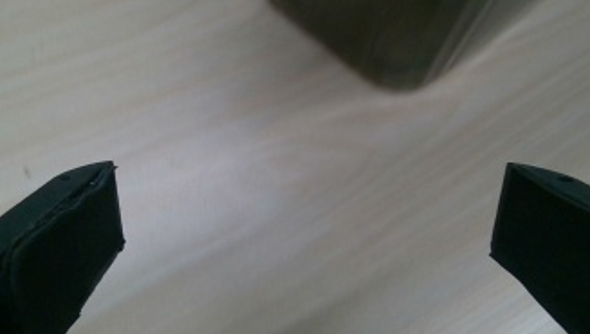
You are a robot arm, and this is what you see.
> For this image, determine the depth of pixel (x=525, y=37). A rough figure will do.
That's 23 cm.
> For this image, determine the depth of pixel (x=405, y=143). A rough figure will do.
That's 20 cm.
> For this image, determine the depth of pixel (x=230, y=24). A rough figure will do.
That's 23 cm.
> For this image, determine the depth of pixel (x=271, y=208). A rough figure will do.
That's 18 cm.
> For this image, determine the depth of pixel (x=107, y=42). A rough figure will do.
That's 22 cm.
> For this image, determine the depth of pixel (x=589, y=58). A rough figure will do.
That's 23 cm.
